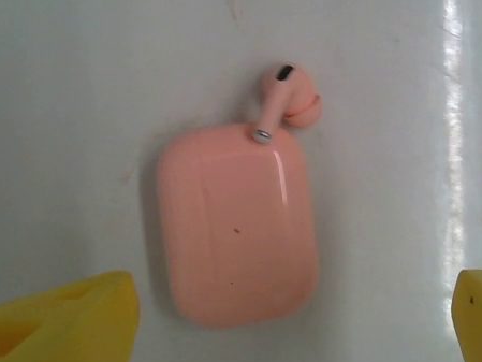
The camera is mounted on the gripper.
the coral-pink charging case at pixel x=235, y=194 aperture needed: 4.3 centimeters
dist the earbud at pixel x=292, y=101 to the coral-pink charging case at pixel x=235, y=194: 3.2 centimeters
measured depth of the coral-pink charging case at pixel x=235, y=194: 11.7 centimeters
